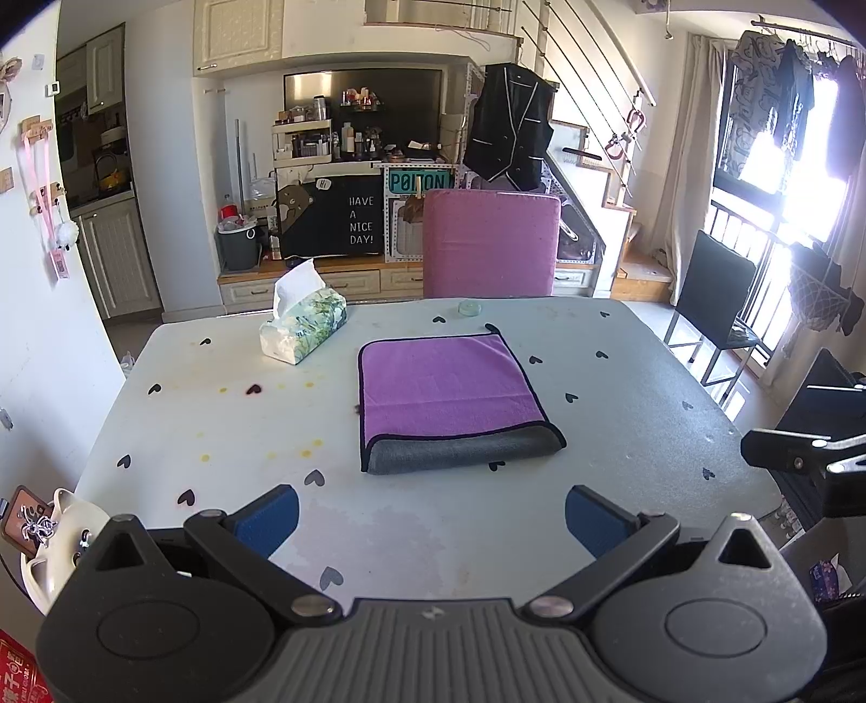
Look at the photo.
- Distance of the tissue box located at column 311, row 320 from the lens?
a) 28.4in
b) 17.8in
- a)
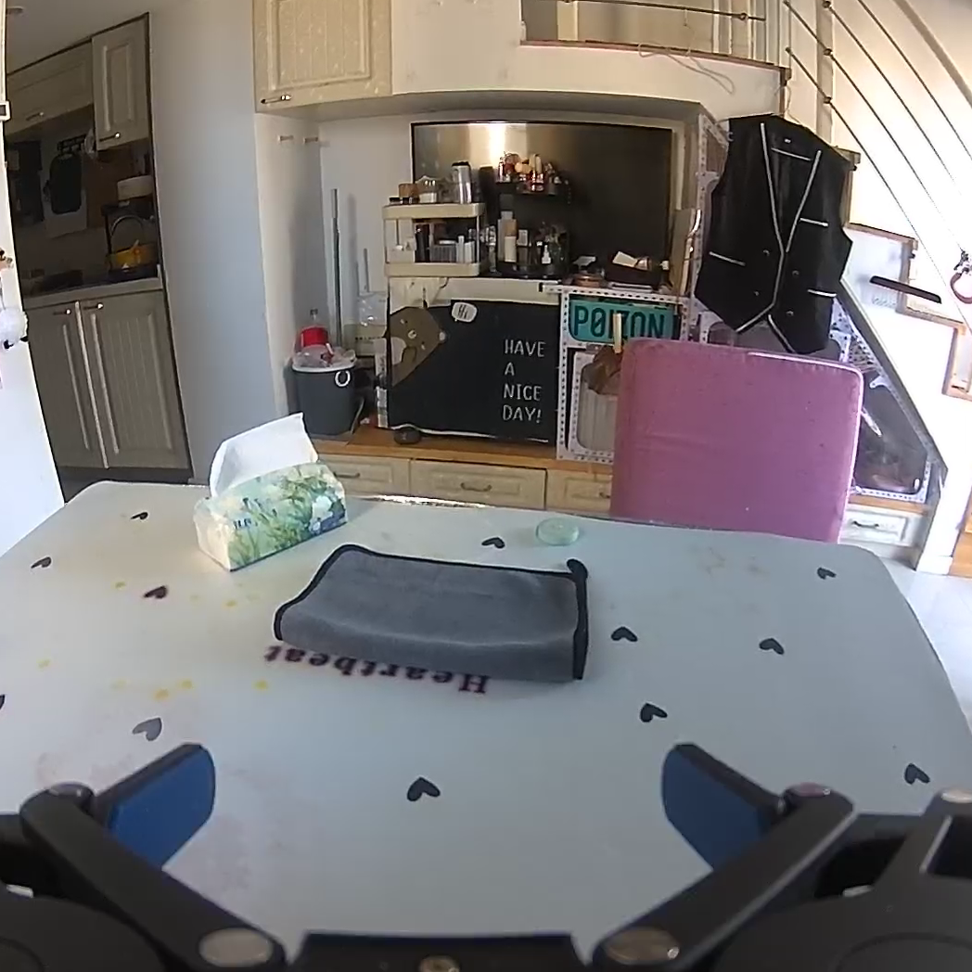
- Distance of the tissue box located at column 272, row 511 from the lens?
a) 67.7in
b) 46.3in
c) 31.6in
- c)
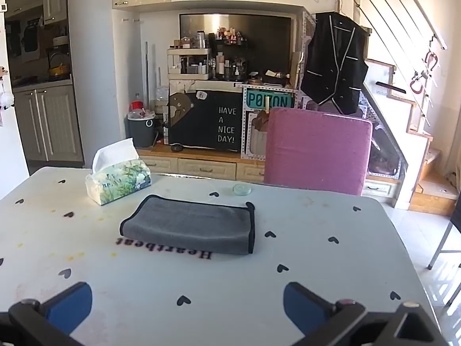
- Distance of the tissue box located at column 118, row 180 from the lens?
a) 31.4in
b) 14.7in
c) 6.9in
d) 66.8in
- a)
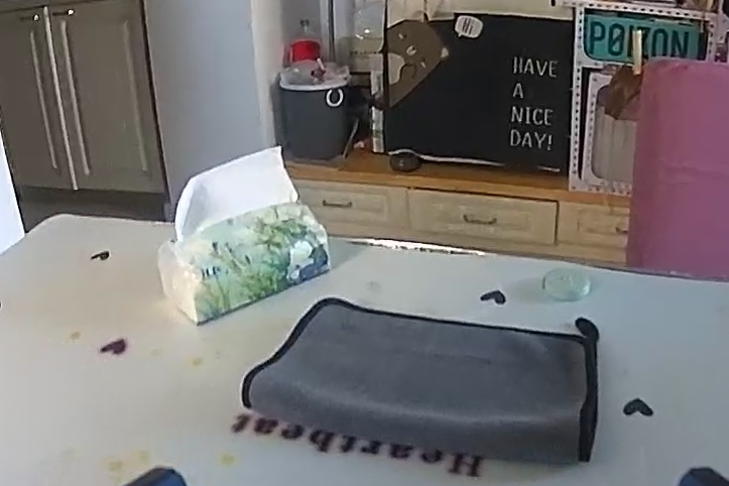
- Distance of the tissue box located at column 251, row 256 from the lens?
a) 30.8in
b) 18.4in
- a)
